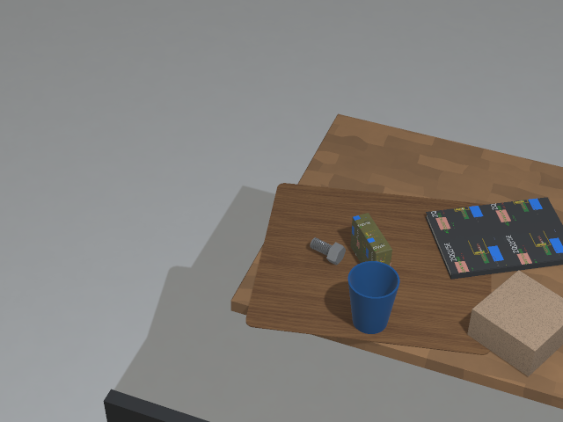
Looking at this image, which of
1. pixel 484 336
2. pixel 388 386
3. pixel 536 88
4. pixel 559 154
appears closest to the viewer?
pixel 484 336

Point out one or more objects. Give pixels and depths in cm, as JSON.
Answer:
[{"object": "cup", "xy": [372, 285], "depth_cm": 165.5}, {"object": "bolt", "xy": [329, 250], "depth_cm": 174.2}]

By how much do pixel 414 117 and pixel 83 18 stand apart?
121.7cm

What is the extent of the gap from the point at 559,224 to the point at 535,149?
134.4cm

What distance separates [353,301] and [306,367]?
3.049ft

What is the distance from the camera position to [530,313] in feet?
5.24

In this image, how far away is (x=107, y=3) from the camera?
145.43 inches

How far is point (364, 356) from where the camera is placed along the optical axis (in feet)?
8.31

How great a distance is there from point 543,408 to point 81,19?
6.798 feet

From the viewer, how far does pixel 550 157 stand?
308.4 cm

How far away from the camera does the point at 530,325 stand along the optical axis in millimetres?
1580

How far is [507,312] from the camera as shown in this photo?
1.60 meters

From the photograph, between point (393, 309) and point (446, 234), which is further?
point (446, 234)

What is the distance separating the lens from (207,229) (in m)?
2.86

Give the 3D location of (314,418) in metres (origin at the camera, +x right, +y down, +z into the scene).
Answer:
(0.075, 0.471, 2.401)

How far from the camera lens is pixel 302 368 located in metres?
2.50

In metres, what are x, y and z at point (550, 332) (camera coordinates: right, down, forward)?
(0.399, 0.181, 1.570)

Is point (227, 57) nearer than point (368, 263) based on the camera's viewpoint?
No
